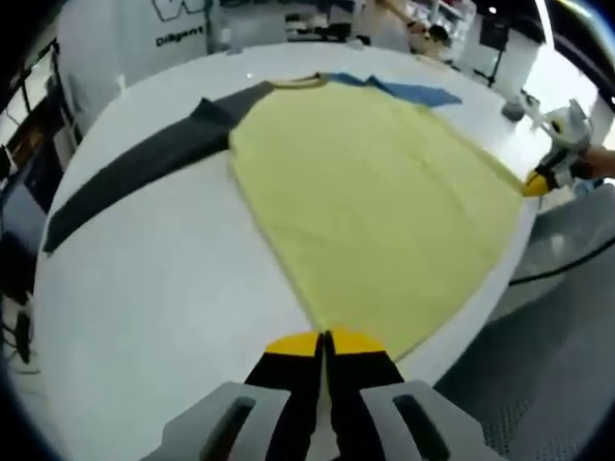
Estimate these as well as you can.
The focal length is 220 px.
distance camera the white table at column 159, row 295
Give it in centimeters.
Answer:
12.9cm.
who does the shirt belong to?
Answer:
i can't tell who owns the shirt from a photo.
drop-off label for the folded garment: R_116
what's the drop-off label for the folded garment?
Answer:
it's R_116
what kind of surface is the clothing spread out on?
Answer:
it's laid out on a smooth white tabletop.
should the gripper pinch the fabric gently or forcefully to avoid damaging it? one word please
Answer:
gently
